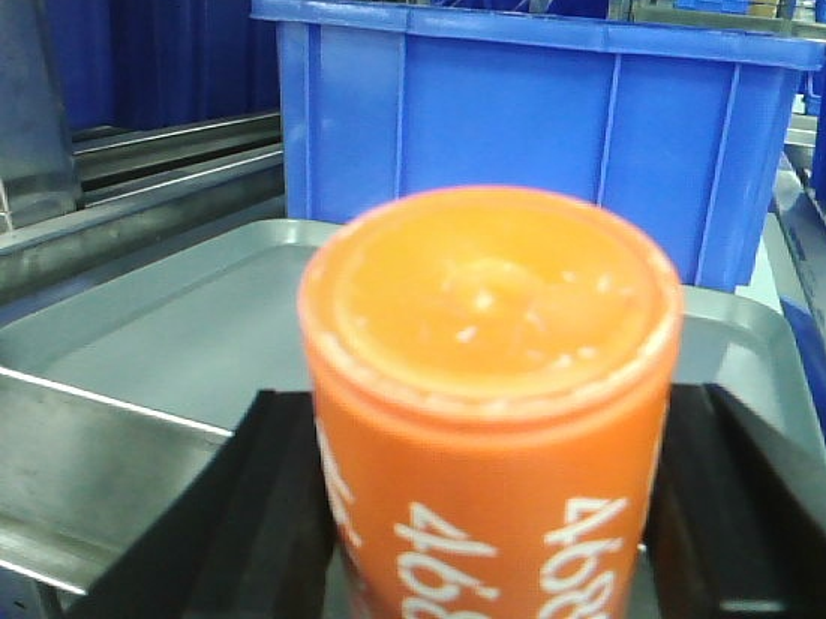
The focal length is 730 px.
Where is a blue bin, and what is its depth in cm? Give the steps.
Pixel: (577, 108)
Edge pixels: (284, 93), (775, 166)
Size in the image = √((775 − 284)² + (166 − 93)²) = 496 px
Physical size ≈ 32.4 cm
Depth = focal length × physical size / size in the image = 730 × 32.4 / 496 = 47.7 cm
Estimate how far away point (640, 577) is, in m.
0.262
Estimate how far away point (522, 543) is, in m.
0.079
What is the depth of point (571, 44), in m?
0.429
